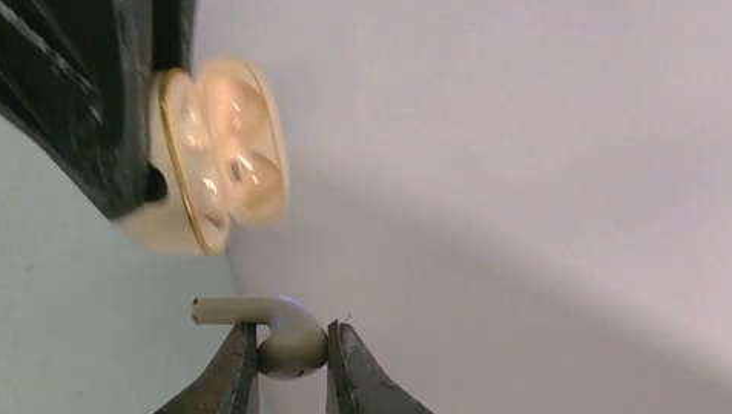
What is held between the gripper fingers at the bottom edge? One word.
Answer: Earbud
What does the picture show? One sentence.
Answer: Dark gripper fingers hold a small pale earbud near an open cream charging case, which is held by another dark gripper against a plain pale background.
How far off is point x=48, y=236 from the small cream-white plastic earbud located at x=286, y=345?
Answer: around 42.9 cm
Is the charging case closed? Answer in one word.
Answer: No
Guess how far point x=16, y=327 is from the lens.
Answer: around 44.9 cm
